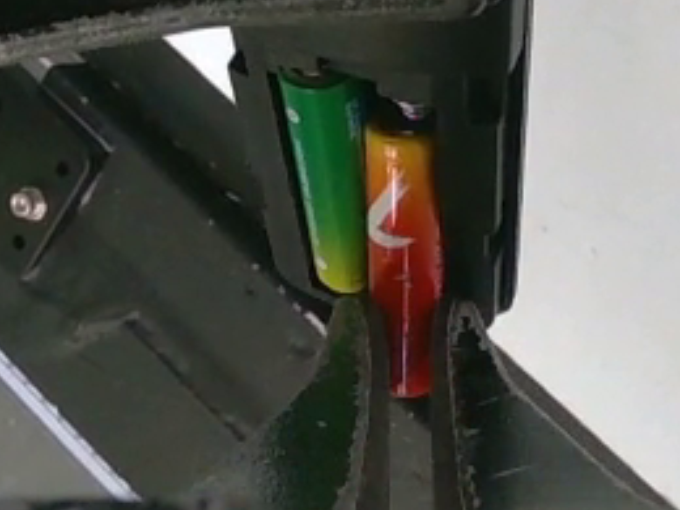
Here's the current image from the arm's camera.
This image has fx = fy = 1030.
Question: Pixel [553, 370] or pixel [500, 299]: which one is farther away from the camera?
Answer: pixel [553, 370]

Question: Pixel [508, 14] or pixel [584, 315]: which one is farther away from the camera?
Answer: pixel [584, 315]

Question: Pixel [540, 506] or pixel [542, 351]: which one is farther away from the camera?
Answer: pixel [542, 351]

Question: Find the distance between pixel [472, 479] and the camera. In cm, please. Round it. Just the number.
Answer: 8

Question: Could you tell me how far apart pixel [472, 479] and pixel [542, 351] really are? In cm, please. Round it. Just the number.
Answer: 28

